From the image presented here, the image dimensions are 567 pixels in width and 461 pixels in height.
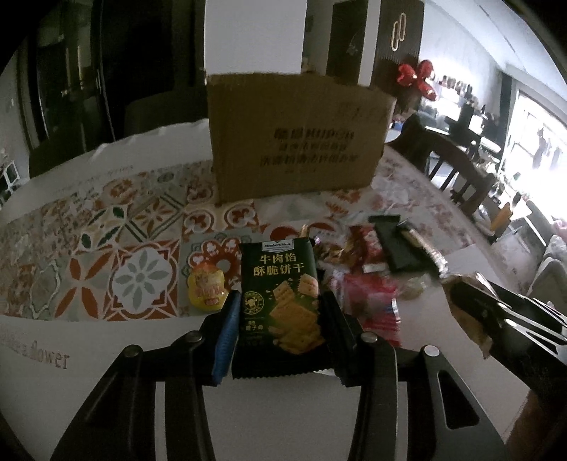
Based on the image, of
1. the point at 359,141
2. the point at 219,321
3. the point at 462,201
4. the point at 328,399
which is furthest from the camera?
the point at 462,201

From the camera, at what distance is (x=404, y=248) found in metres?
0.223

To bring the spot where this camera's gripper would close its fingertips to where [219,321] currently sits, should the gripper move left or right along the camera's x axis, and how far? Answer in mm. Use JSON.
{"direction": "left", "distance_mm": 25}

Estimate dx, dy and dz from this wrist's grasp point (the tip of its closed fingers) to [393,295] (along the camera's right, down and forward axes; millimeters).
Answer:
(99, 13, 38)

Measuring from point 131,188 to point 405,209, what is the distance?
445mm

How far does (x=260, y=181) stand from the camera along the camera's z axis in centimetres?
26.2

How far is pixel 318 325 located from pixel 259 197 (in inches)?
8.49

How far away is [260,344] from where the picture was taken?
3.48 inches

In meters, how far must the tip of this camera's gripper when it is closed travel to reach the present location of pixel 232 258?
0.097

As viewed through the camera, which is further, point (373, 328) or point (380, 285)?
point (380, 285)

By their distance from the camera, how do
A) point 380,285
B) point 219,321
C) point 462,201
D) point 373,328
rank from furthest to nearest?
point 462,201 > point 380,285 > point 373,328 > point 219,321

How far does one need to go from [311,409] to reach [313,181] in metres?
0.259

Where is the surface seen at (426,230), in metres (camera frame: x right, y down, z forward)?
(0.209, -0.015, 0.263)

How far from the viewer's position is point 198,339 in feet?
0.225

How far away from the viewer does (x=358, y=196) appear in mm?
302

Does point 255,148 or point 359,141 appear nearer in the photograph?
point 255,148

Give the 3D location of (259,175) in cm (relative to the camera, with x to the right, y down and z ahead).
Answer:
(-2.6, -7.9, 25.5)

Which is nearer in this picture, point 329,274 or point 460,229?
point 329,274

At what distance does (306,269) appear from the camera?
116mm

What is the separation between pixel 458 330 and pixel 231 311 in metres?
0.230

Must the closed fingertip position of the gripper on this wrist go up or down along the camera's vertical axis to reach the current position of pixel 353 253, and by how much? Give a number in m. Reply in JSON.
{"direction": "up", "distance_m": 0.023}

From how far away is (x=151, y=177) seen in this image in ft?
1.048

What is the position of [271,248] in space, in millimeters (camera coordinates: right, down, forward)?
(-6, 4, 128)

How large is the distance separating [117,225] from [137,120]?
0.491 meters

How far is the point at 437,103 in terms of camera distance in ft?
6.446

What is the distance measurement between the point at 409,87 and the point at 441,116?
90.0 centimetres

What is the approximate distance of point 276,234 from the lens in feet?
0.784
